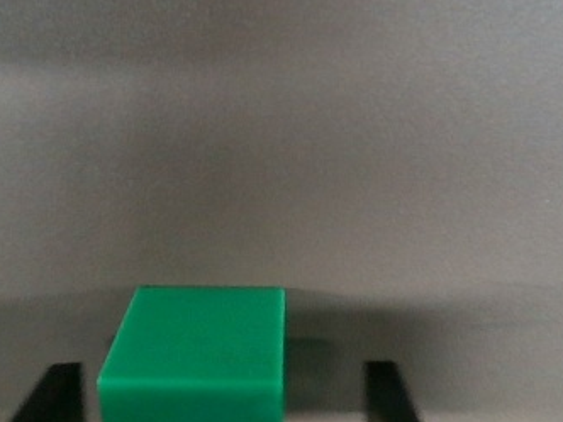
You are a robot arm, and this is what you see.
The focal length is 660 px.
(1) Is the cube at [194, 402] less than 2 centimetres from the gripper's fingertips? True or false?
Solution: false
